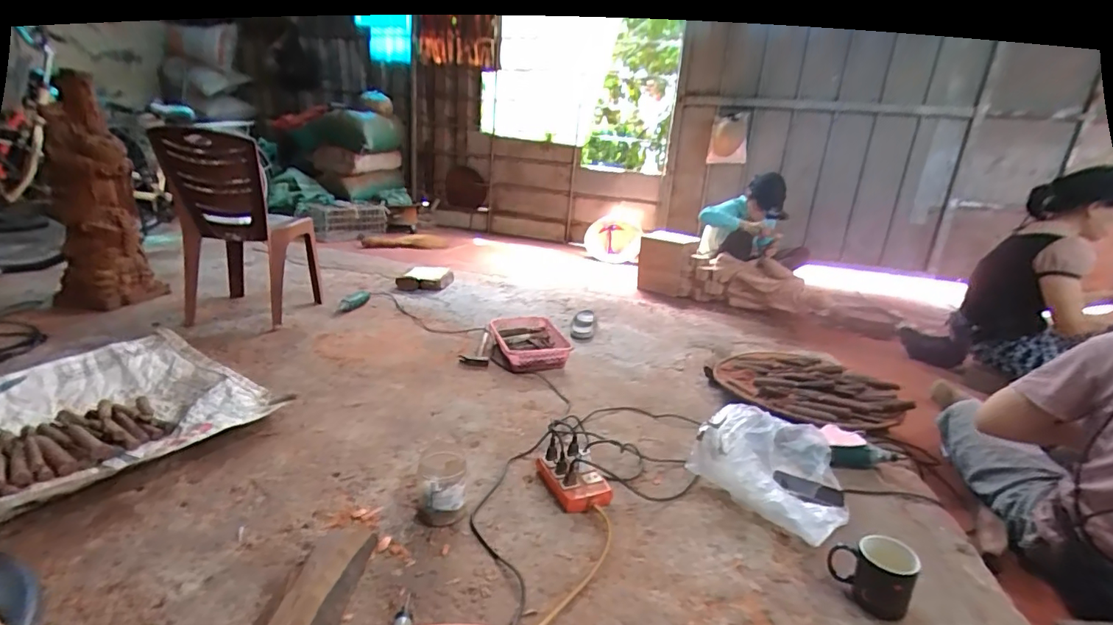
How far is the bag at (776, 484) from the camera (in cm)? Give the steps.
Edges: (698, 429), (849, 517)
True size ≈ 38.0 cm
Apparent size = √((849 − 698)² + (517 − 429)²) = 175 px
Focal length ≈ 500 px
Distance from the camera = focal length × true size / apparent size = 500 × 38.0 / 175 = 108.6 cm
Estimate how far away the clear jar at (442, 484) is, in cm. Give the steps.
Edges: (441, 451), (441, 527)
True size ≈ 14.6 cm
Apparent size = 527 − 451 = 76 px
Distance from the camera = focal length × true size / apparent size = 500 × 14.6 / 76 = 96.1 cm
